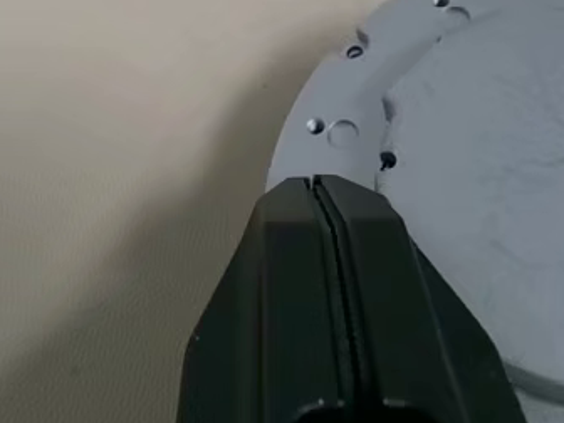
1. For pixel (67, 195) and pixel (368, 339), how much farther from the camera is the first?
6.4cm
2. Please report the distance between the lens and pixel (262, 4).
15.4cm
3. Pixel (254, 116) from pixel (385, 165), distance?
4.5cm
4. Need depth of pixel (254, 116) from the camera.
13.9cm
